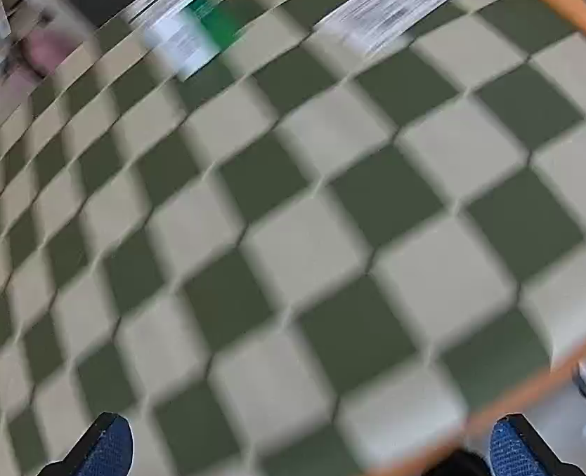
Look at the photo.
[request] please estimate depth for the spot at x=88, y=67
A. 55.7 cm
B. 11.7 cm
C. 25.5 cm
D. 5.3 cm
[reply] A
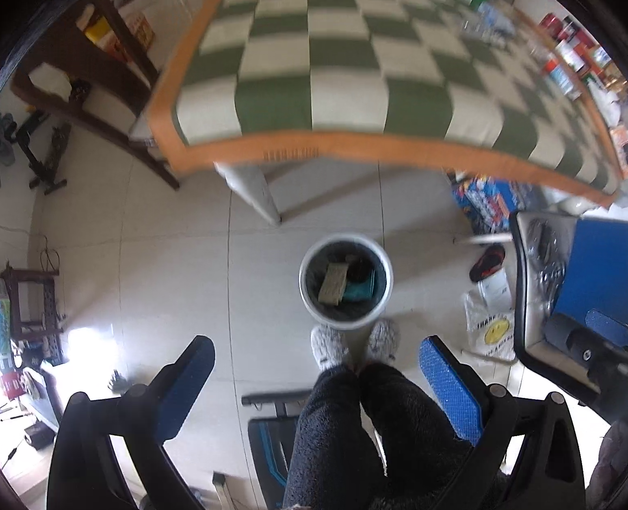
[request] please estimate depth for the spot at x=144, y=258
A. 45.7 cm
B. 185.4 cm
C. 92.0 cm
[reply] C
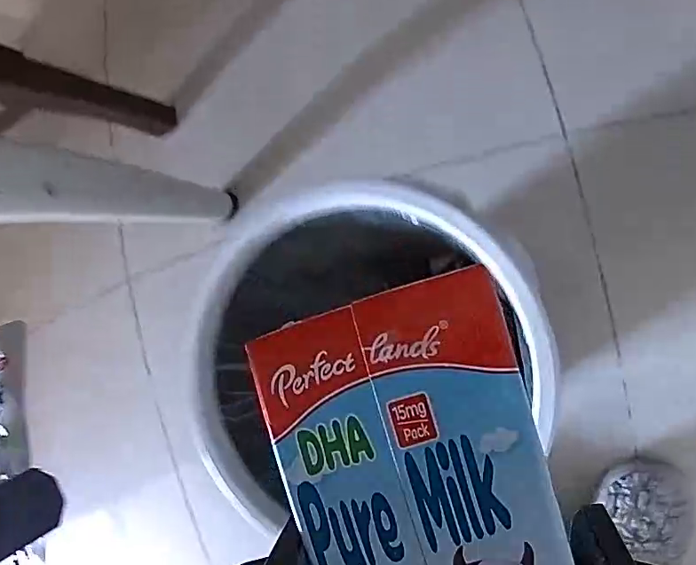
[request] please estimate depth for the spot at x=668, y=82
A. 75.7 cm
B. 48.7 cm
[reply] B
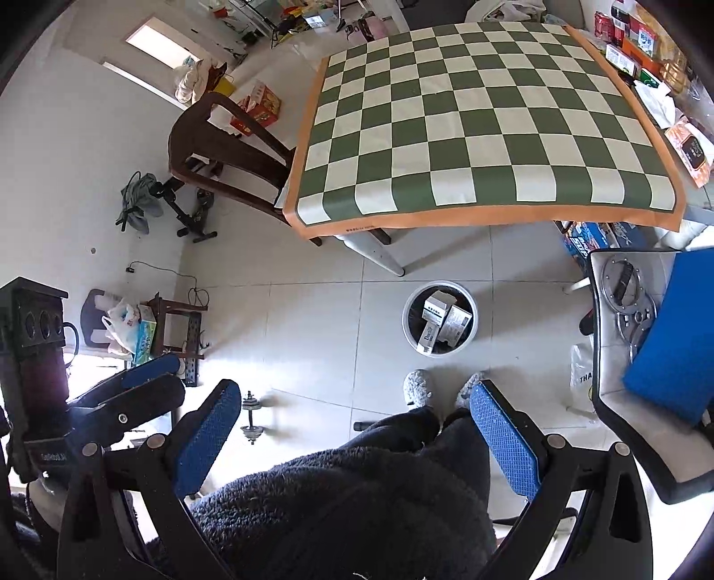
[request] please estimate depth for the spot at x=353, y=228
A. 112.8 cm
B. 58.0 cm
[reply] B
